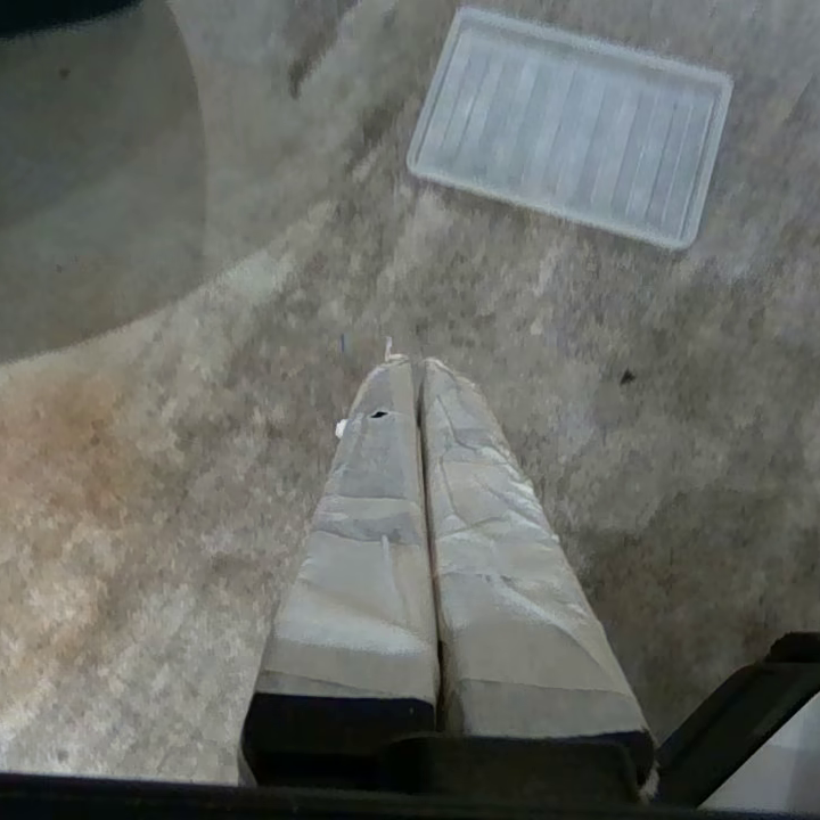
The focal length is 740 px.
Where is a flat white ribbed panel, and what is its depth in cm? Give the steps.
Location: (570, 128)
Opposite edges: (429, 89), (714, 165)
Size in the image = sqrt((714 - 429)^2 + (165 - 89)^2) = 295 px
True size: about 27.4 cm
Depth = focal length * true size / size in the image = 740 * 27.4 / 295 = 68.7 cm
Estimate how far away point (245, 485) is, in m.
0.636
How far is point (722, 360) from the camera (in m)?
0.641
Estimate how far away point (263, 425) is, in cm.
64.6
